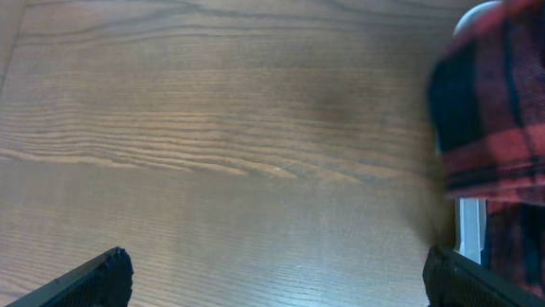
From the viewpoint of this photo, the spot at (x=184, y=277) is 14.8 inches away.
The spot at (x=428, y=79) and the spot at (x=294, y=131) sit about 6.6 inches from each other.
The range from the camera to the spot at (x=428, y=58) is 14.2 inches.
